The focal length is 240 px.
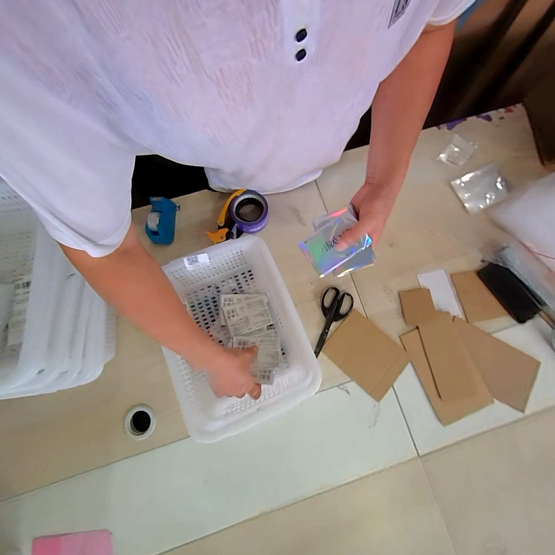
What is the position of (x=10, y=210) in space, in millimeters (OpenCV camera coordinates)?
(-519, -130, 458)

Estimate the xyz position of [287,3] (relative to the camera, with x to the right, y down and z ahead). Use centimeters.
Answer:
(0.7, -18.2, 15.7)

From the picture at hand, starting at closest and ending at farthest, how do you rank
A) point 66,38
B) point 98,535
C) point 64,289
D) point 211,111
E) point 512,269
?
point 66,38 → point 211,111 → point 64,289 → point 98,535 → point 512,269

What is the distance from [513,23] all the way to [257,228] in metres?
1.365

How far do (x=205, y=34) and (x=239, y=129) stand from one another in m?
0.094

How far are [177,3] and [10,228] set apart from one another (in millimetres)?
589

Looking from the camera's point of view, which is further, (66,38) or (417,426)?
(417,426)

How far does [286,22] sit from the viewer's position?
0.167 metres

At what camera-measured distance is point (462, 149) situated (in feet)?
2.317

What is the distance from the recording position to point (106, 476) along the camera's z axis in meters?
0.515

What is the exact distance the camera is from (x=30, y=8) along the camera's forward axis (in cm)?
13.4

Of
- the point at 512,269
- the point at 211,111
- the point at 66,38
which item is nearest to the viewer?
the point at 66,38

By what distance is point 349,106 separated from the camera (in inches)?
11.53

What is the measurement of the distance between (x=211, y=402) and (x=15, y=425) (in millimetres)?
454

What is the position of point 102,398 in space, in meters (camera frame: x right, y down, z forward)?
(-0.419, 0.289, 0.563)

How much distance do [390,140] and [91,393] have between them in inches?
32.11

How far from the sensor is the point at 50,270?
39.0cm

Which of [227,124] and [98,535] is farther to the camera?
[98,535]

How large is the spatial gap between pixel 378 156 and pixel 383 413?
1.824 feet

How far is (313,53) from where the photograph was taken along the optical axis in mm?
202

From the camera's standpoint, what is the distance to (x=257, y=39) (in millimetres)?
174

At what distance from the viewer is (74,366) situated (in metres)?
0.420

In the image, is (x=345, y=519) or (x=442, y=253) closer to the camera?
(x=345, y=519)
